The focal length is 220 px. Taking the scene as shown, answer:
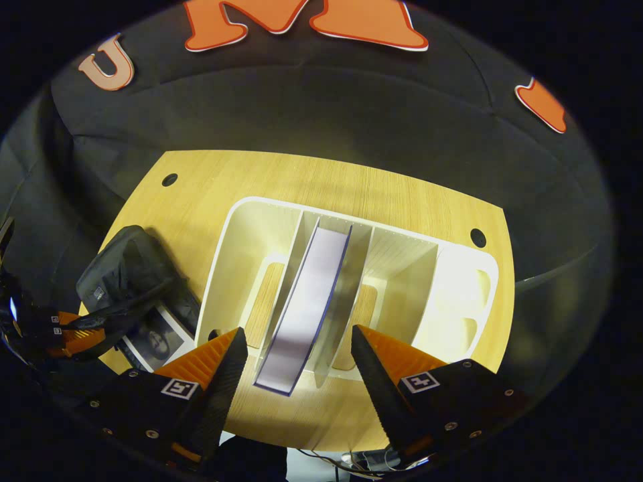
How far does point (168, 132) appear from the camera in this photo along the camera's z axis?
1.413 ft

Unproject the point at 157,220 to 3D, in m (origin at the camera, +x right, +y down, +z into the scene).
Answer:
(-0.425, -0.066, 0.439)

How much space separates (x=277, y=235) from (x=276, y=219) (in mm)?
53

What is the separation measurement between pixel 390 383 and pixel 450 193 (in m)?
0.55

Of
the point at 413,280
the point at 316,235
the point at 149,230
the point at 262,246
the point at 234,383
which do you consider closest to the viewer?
the point at 234,383

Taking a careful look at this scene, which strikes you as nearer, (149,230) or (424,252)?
(424,252)

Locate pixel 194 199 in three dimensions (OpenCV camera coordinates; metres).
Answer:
(-0.317, -0.123, 0.467)

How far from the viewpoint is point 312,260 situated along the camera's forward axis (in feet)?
0.53

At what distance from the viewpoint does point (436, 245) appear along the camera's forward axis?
227 millimetres

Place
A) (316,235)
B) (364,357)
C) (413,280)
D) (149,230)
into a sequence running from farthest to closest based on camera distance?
1. (149,230)
2. (413,280)
3. (316,235)
4. (364,357)

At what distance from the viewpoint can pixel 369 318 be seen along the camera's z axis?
0.35 metres

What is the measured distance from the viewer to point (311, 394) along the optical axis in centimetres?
28.1

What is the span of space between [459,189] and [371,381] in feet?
1.81

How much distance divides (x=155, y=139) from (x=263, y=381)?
76.4 centimetres

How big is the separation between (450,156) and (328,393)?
55.6cm

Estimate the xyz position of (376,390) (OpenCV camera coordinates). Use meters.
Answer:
(0.031, 0.083, 0.080)

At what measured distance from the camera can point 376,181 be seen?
48.9 centimetres

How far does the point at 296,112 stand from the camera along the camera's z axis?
346mm

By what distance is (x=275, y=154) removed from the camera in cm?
52.9

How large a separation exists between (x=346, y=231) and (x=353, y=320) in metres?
0.20

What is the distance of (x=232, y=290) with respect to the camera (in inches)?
11.28

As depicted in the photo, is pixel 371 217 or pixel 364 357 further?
pixel 371 217

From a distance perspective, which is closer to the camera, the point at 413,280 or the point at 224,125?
the point at 413,280
